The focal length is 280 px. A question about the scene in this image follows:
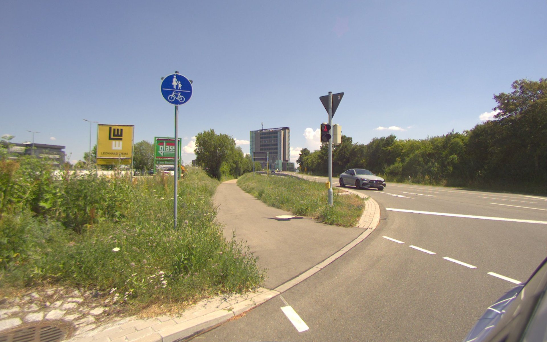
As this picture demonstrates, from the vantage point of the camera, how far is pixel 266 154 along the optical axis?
39.3 m

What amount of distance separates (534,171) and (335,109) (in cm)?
2916

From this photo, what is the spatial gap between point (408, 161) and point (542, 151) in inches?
698

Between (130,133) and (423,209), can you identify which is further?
(130,133)

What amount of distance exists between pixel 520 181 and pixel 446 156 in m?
9.69

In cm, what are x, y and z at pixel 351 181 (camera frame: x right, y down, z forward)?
(599, 94, 2077)

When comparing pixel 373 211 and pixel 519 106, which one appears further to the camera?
pixel 519 106

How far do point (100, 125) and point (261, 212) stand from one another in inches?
265

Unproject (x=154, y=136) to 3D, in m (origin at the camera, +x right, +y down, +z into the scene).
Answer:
(-7.70, -2.01, 18.95)

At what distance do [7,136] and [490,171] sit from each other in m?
38.1

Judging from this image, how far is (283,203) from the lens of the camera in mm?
11908

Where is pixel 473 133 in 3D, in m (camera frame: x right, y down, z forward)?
(23.39, -3.80, 32.40)

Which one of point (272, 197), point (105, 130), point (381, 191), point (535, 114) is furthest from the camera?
point (535, 114)

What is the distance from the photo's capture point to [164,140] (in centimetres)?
1909

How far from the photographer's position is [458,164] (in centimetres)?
3523

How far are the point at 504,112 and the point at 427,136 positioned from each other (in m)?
14.6

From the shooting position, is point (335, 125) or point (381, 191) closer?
point (335, 125)

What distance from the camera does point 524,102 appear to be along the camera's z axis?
86.3 feet

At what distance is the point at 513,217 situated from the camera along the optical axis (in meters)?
8.12

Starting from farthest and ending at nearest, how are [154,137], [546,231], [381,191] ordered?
[154,137] > [381,191] > [546,231]

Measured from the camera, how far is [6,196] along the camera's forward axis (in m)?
6.20

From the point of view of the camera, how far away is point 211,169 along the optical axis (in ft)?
151

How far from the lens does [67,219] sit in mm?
5281
